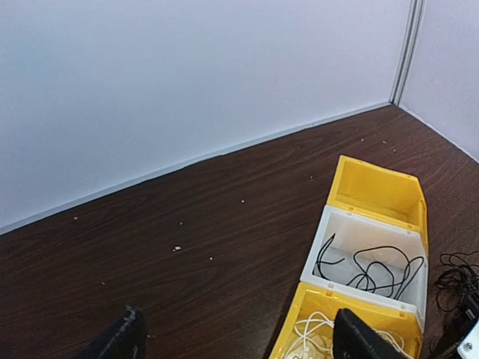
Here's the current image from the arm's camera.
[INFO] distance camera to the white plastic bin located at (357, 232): 35.9cm.
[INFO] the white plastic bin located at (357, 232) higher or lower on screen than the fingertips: Higher.
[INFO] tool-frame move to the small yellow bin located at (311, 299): 7.8cm to the right, 14.4cm down, 13.8cm forward.
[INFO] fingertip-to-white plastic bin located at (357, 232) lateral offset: 16.4cm to the right.
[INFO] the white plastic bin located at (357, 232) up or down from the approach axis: Down.
